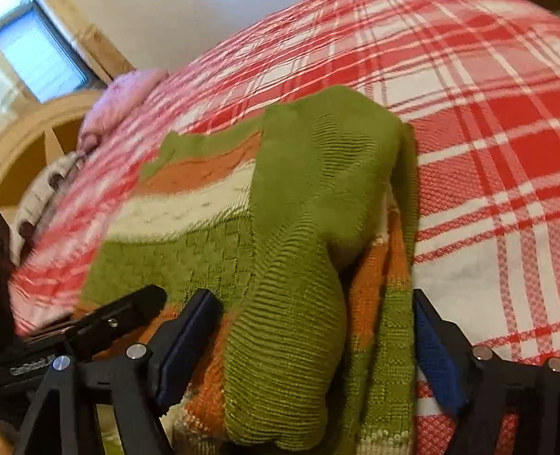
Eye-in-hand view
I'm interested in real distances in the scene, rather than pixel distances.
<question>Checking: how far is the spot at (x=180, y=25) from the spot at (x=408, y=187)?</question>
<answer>2353 mm</answer>
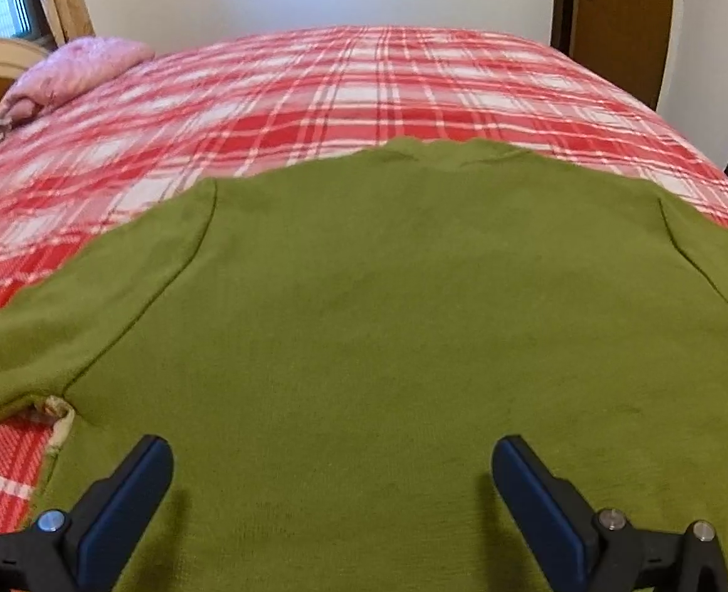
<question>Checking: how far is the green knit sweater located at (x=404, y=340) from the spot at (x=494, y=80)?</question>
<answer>491 mm</answer>
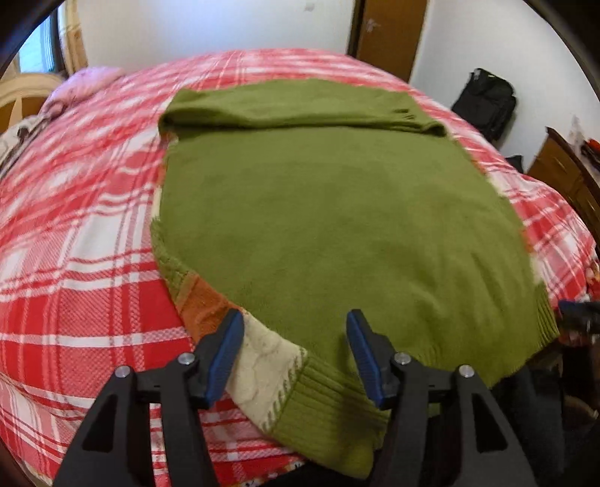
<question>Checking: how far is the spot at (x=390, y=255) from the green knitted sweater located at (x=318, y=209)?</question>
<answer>60 mm</answer>
